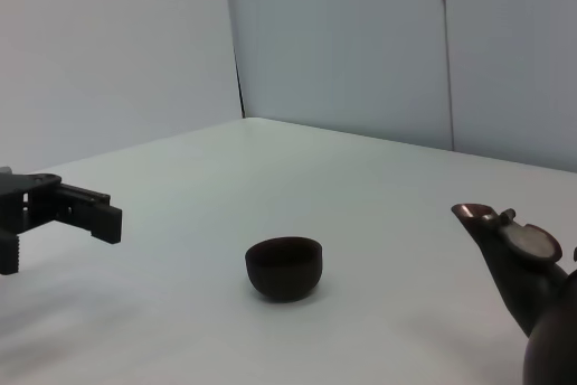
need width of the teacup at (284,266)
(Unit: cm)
Maybe 4.9 centimeters.
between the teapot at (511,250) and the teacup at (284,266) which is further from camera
Probably the teacup.
